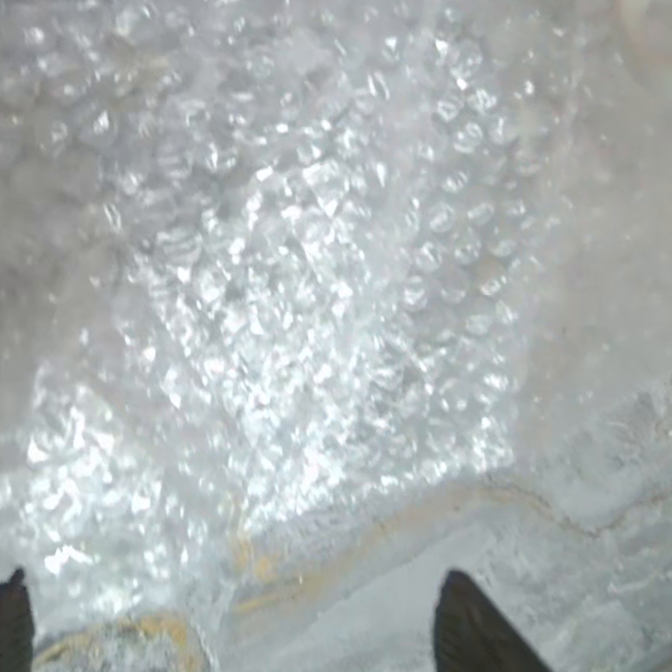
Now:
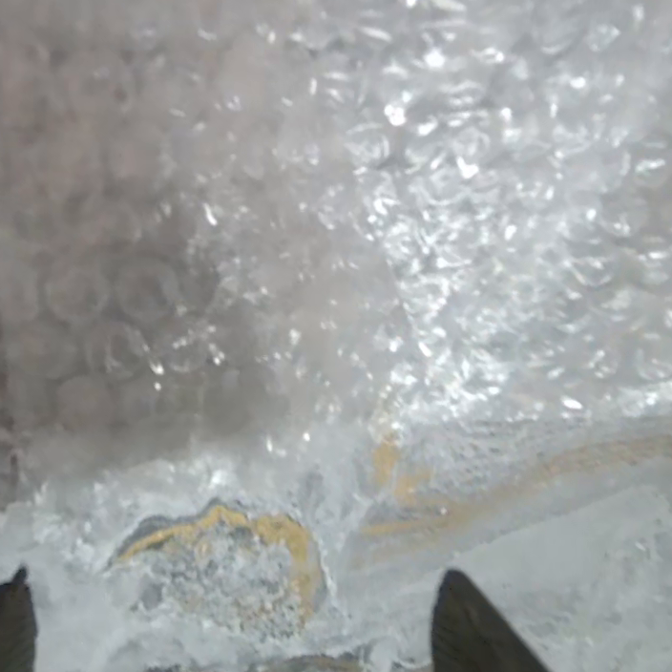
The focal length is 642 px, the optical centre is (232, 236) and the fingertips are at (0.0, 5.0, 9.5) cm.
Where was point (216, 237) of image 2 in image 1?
[80, 411]
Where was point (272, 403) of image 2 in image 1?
[149, 535]
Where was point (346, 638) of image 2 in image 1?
out of view
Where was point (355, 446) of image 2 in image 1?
[222, 550]
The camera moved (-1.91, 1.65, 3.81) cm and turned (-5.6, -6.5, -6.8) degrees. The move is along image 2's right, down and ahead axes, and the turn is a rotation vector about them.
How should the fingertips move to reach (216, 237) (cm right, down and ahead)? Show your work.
In image 1: (80, 411)
Lens distortion: small, but non-square pixels can throw off triangulation
Depth by eye ≈ 10.9 cm
Right of the camera = (x − centre x) × depth / focal length = (216 − 232) × 10.9 / 642 = -0.3 cm
Down from the camera = (y − centre y) × depth / focal length = (237 − 236) × 10.9 / 642 = 0.0 cm
From the fingertips = (right, down, depth) − fingertips = (-0.3, 0.0, 10.9) − (0.0, 5.0, 9.5) = (-0.3, -5.0, 1.4) cm
If I closed now, would that point be between the fingertips? no
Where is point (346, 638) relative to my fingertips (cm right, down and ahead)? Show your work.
In image 1: out of view, so can't triangulate
Depth by eye ≈ 15.4 cm
Right of the camera ≈ 2.7 cm
Down from the camera ≈ 9.0 cm
From the fingertips = (right, down, depth) − fingertips = (2.7, 9.0, 15.4) − (0.0, 5.0, 9.5) = (2.7, 4.0, 5.9) cm
If I closed now, would that point be between the fingertips? no
